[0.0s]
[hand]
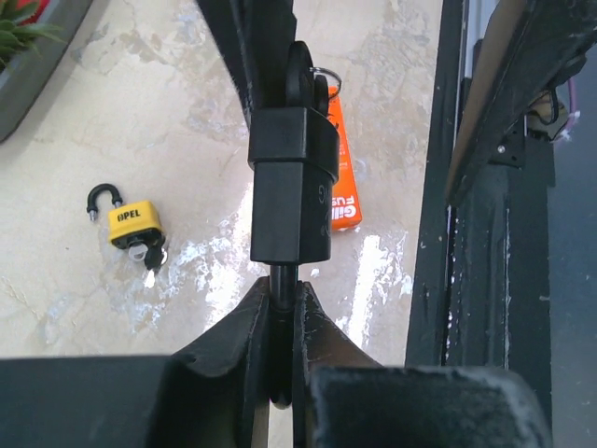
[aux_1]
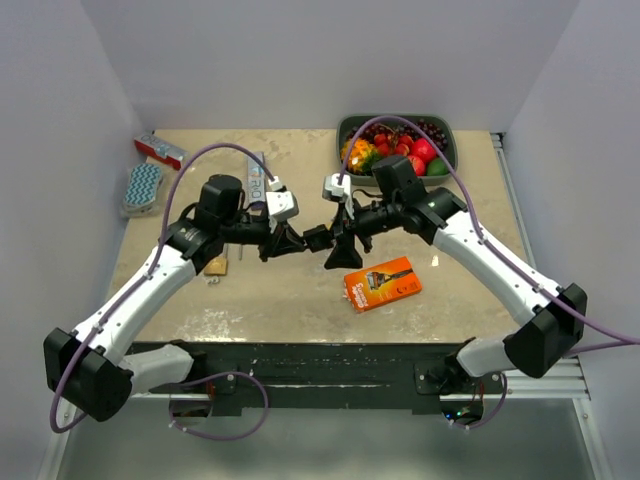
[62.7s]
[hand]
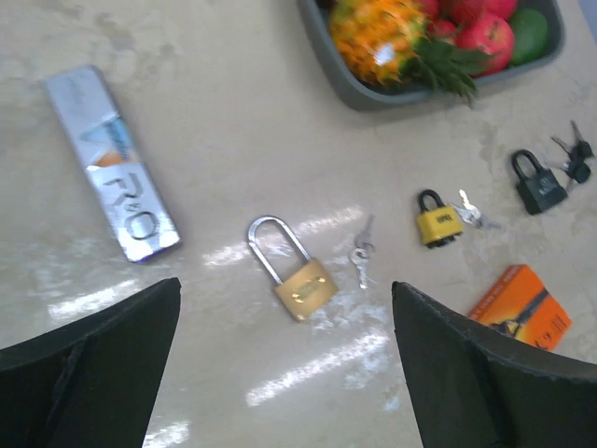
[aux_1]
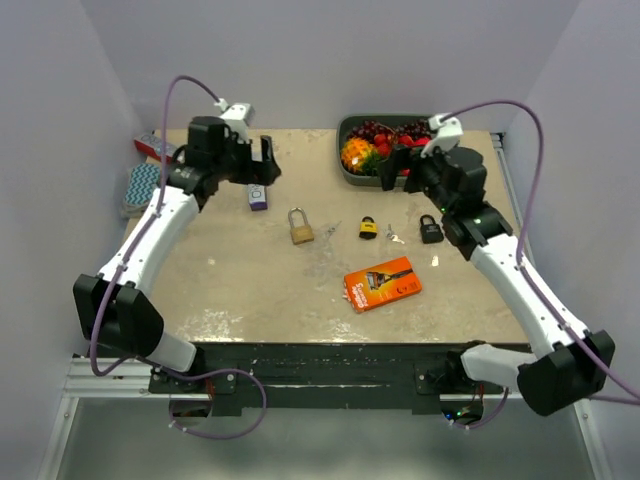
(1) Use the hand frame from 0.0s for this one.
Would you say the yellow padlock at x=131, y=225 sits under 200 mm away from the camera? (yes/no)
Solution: no
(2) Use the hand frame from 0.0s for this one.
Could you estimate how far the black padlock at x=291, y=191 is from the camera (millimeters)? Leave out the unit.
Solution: 109
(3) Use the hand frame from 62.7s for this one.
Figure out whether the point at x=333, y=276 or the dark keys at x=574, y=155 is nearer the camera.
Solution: point at x=333, y=276
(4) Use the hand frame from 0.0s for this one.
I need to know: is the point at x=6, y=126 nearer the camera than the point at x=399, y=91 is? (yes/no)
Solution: yes
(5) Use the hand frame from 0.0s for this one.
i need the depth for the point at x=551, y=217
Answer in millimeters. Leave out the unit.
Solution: 432
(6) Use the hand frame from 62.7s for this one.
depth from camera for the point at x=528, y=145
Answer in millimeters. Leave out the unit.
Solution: 515
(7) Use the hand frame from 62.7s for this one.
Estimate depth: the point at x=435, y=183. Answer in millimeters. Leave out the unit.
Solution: 463
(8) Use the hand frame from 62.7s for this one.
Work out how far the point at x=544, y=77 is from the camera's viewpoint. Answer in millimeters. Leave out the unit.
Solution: 544
